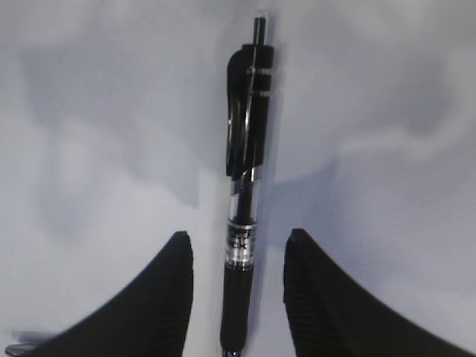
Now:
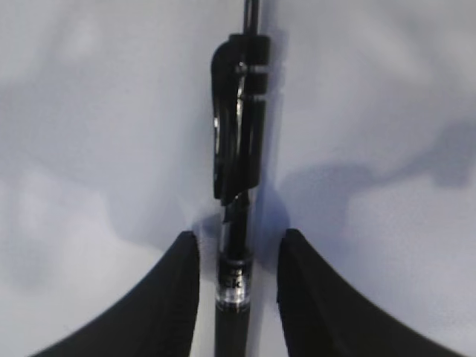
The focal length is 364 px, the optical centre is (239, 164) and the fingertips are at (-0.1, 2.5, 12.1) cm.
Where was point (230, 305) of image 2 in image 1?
[237, 263]
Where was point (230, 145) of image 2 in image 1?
[240, 131]
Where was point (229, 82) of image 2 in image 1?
[241, 80]
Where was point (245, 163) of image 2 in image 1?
[251, 147]
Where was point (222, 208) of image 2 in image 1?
[232, 183]
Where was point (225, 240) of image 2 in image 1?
[234, 209]
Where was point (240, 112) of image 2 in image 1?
[249, 105]
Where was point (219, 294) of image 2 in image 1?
[228, 254]
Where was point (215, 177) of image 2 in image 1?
[227, 158]
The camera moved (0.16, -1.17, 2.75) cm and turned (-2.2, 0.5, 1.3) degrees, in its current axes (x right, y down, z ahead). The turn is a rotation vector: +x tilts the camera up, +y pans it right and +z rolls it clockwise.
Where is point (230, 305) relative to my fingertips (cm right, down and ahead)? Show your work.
In image 1: (237, 263)
Lens distortion: small
Corrected for the turn = (237, 263) rotated by (2.2, -0.5, -1.3) degrees = (236, 248)
Parallax in y = 248 - 305 = -57 px
Pixels from centre = 248 - 164 = 84 px
Depth = (focal length * move down - pixels from centre * move ahead) / parallax = (364 * (-1.17) - 84 * 2.75) / (-57) = (-425.88 - 231) / (-57) = -656.88 / (-57) = 11.5 cm
Right of the camera = (x - centre x) * depth / focal length = (230 - 239) * 11.5 / 364 = -0.3 cm
Down from the camera = (y - centre y) * depth / focal length = (305 - 164) * 11.5 / 364 = 4.5 cm
From the fingertips = (right, down, depth) - fingertips = (-0.3, 4.5, 11.5) - (-0.1, 2.5, 12.1) = (-0.2, 2.0, -0.6) cm
Would closing now pinch that exact spot? maybe
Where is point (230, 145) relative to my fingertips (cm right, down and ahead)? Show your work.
In image 1: (240, 131)
Lens distortion: small
Corrected for the turn = (240, 131) rotated by (2.2, -0.5, -1.3) degrees = (236, 117)
Parallax in y = 117 - 145 = -28 px
Pixels from centre = 117 - 164 = -47 px
Depth = (focal length * move down - pixels from centre * move ahead) / parallax = (364 * (-1.17) - (-47) * 2.75) / (-28) = (-425.88 - (-129.25)) / (-28) = -296.63 / (-28) = 10.6 cm
Right of the camera = (x - centre x) * depth / focal length = (230 - 239) * 10.6 / 364 = -0.3 cm
Down from the camera = (y - centre y) * depth / focal length = (145 - 164) * 10.6 / 364 = -0.6 cm
From the fingertips = (right, down, depth) - fingertips = (-0.3, -0.6, 10.6) - (-0.1, 2.5, 12.1) = (-0.2, -3.1, -1.5) cm
Would closing now pinch that exact spot? no
